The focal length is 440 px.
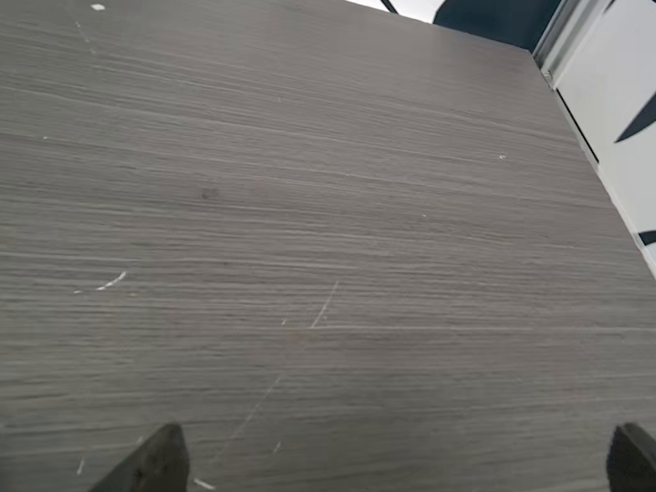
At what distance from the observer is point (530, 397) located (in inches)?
8.33

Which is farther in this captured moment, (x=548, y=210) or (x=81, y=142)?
(x=548, y=210)

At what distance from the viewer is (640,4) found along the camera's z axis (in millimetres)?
363

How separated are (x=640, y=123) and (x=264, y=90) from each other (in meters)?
0.347

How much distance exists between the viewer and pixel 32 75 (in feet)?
0.893

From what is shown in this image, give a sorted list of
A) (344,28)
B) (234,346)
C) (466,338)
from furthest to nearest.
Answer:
(344,28) → (466,338) → (234,346)

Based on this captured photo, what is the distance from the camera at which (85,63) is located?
28.7 centimetres

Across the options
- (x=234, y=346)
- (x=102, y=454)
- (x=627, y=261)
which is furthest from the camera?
(x=627, y=261)

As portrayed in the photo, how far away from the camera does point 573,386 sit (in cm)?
21.9

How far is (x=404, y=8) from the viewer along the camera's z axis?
44.7 centimetres

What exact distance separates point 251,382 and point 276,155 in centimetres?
13.1

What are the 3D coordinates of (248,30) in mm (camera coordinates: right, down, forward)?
(-61, -160, 343)

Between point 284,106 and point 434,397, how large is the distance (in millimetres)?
200

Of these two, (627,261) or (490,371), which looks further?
(627,261)

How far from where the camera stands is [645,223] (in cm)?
35.6

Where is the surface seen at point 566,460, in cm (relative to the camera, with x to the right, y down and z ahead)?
(11.2, 9.4, 19.7)

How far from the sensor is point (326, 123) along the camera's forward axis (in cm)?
30.0

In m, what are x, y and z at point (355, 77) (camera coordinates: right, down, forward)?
(0.023, -0.128, 0.340)

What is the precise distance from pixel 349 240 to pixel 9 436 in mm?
151

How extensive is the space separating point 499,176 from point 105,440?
0.267 metres

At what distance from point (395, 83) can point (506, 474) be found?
27.3cm

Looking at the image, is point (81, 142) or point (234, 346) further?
point (81, 142)

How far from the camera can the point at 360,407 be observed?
7.73 inches
